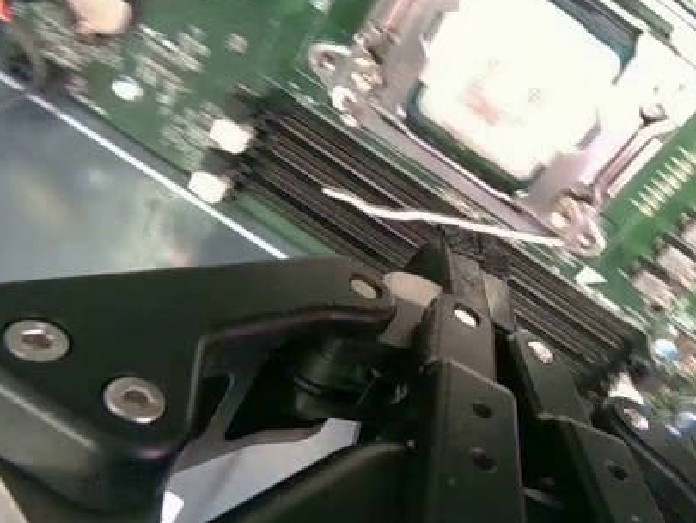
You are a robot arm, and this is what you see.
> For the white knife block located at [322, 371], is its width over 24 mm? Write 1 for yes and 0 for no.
I don't see any white knife block in this image.
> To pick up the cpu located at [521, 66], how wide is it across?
44 mm
